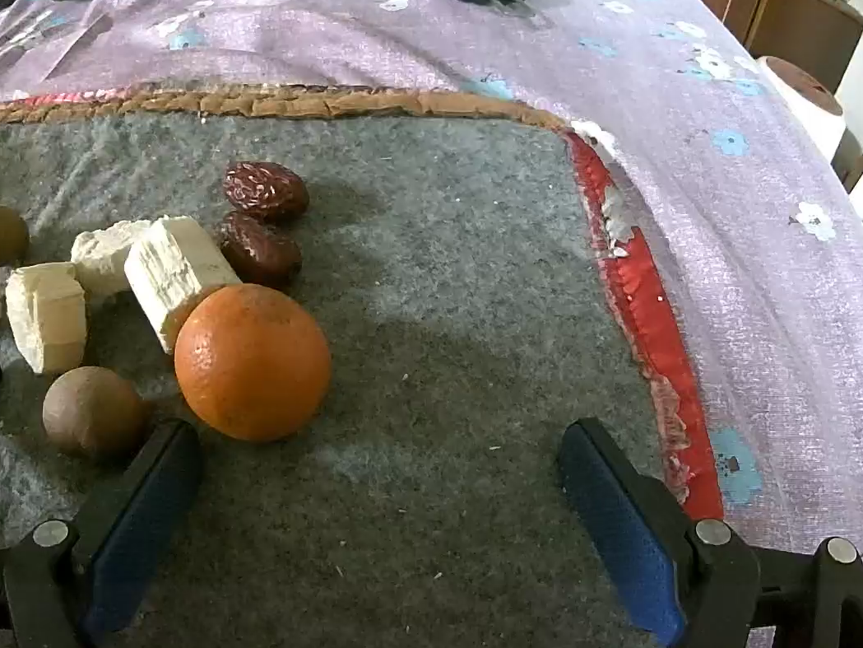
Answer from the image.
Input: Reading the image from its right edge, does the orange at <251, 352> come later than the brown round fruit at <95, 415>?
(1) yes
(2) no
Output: 2
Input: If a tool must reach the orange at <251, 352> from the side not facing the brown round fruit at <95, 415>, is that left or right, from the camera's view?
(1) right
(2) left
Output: 1
